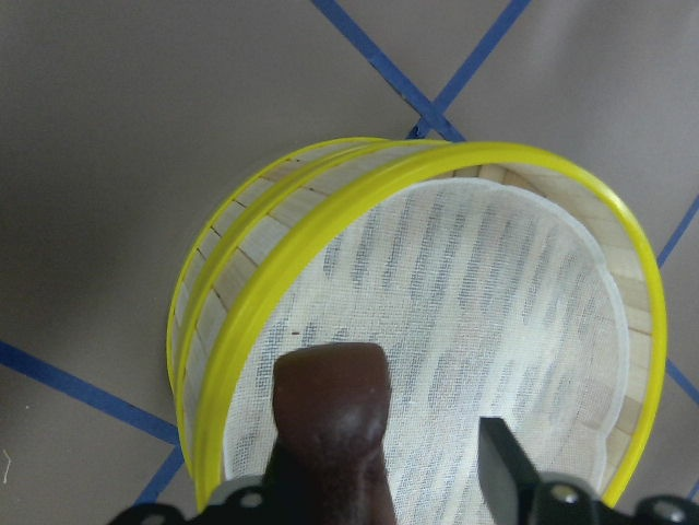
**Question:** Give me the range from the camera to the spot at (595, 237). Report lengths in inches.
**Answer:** 9.4 in

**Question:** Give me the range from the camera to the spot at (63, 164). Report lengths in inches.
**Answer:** 9.2 in

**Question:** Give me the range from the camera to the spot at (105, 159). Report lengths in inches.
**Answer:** 9.5 in

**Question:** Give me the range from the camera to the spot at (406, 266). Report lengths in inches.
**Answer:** 8.6 in

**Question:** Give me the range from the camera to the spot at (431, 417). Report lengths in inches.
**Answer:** 9.5 in

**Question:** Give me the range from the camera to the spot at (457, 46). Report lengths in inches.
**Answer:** 11.8 in

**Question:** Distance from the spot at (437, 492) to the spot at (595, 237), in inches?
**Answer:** 5.8 in

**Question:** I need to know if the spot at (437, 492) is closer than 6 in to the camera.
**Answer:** no

